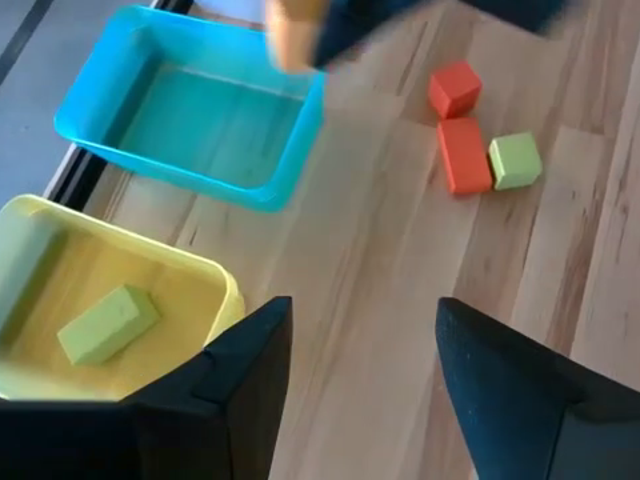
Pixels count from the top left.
[request] Comparing the yellow bin @ (55, 258) with the light green block @ (111, 324), which one lies closer to the fingertips of the gripper?
[reply] The light green block
[request] is the gripper right of the orange block @ (460, 139)? (Y/N)
[reply] N
[request] Up or down in the image: which way must the light green block @ (111, 324) move to reach the orange block @ (460, 139)?
[reply] Up
